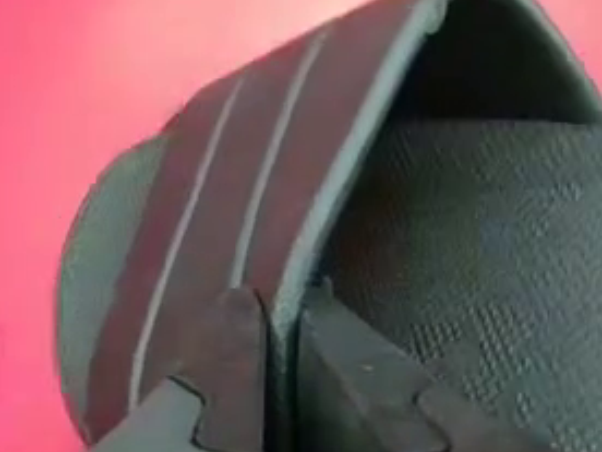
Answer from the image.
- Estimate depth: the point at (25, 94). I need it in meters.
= 0.315
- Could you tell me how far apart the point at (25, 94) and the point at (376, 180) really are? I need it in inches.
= 8.5
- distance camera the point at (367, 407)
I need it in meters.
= 0.070
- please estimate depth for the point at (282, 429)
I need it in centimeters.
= 9.5
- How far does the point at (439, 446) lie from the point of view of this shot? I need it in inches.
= 2.5
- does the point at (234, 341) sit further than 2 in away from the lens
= yes
